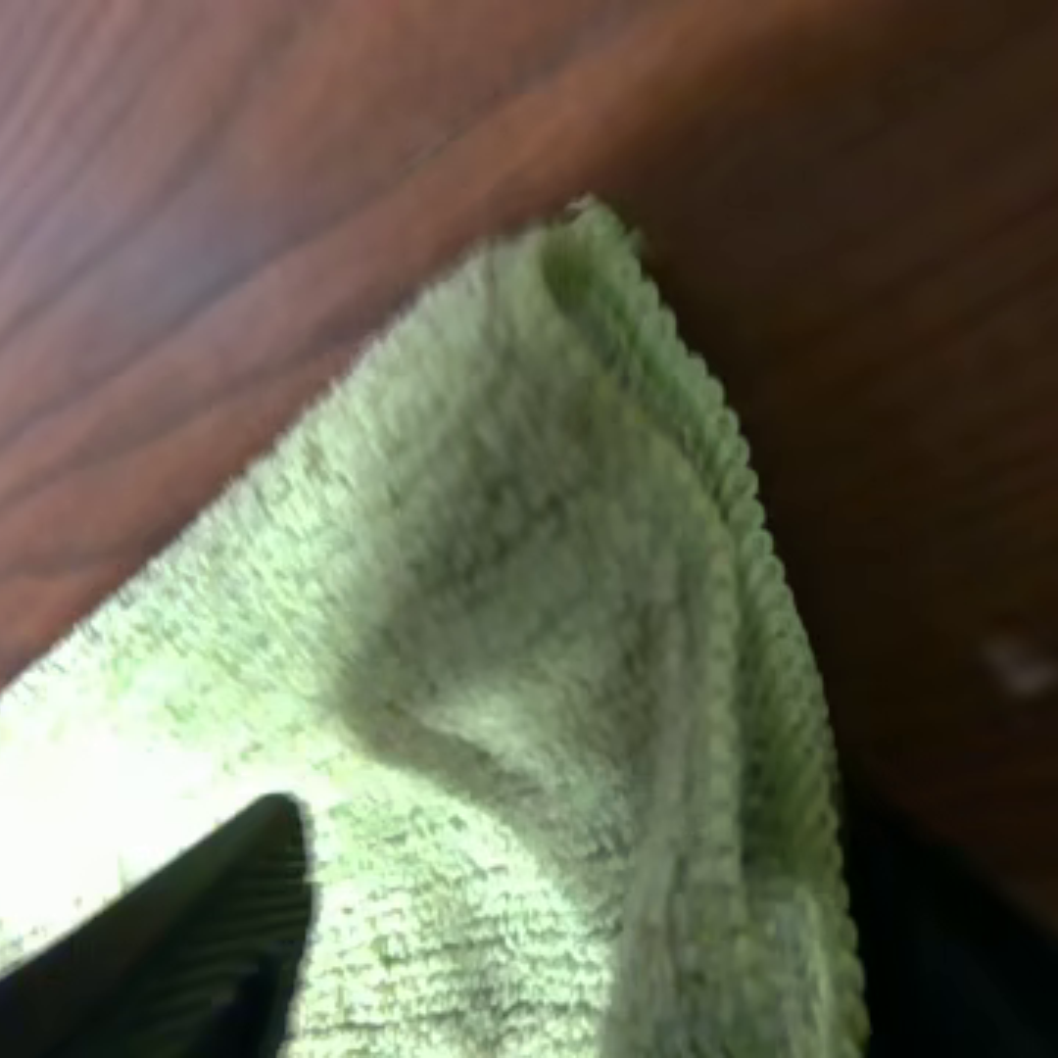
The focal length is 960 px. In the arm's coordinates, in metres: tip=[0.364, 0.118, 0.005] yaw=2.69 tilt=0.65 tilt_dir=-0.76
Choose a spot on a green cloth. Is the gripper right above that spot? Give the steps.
Green cloth: pixel (459, 633)
Where the gripper would land: (619, 840)
Offset right in the picture ≈ -0.022 m
Offset up in the picture ≈ 0.018 m
Picture right, in the arm's axes = (cos(yaw), sin(yaw)) = (cos(2.69), sin(2.69)) = (-0.900, 0.436)
Picture up, in the arm's axes = (-sin(yaw), cos(yaw)) = (-0.436, -0.900)
Move = offset right × picture right + offset up × picture up = -0.022 × (-0.900, 0.436) + 0.018 × (-0.436, -0.900) = (0.012, -0.026) m
Target = tip + move = (0.364, 0.118) + (0.012, -0.026) = (0.376, 0.092) m
Distance to move = √(0.012² + (-0.026)²) = 0.029 m
Lined up (within 0.02 m)? 0.029 ≥ 0.02, so no
